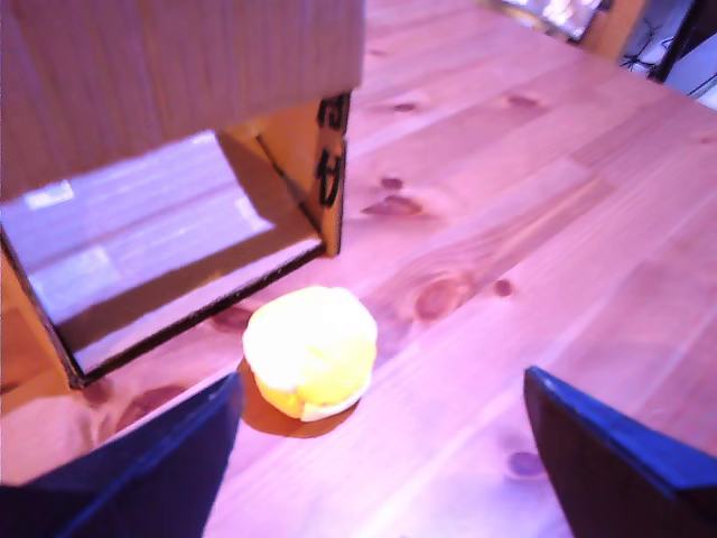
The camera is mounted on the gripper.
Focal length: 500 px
Input: Find the footbag. Give the pixel, then the depth in inches.
Output: [310, 348], 8.0 inches
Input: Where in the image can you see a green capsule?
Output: I'd need a view that shows the green capsule, and this one doesn't.
Input: Checking: how far is point [699, 159] from my camera right now (inches)?
Output: About 15.9 inches.
Input: What is the distance between the camera and point [422, 223] (inches)?
Output: About 12.6 inches.
